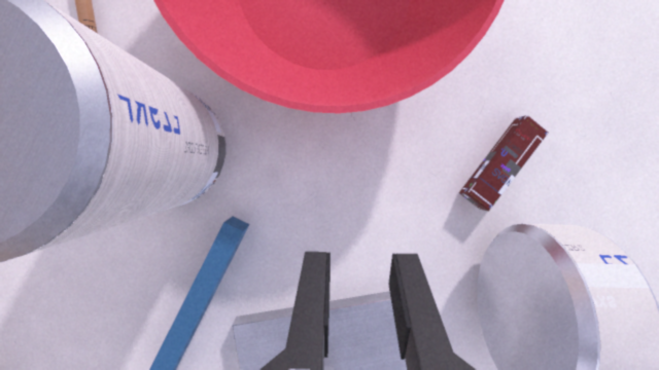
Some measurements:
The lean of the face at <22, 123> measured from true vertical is 90 deg.
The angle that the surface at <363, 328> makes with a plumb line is 90 deg.
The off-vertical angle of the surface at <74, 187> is 45 deg.
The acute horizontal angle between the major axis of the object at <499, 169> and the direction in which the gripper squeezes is 54 deg.
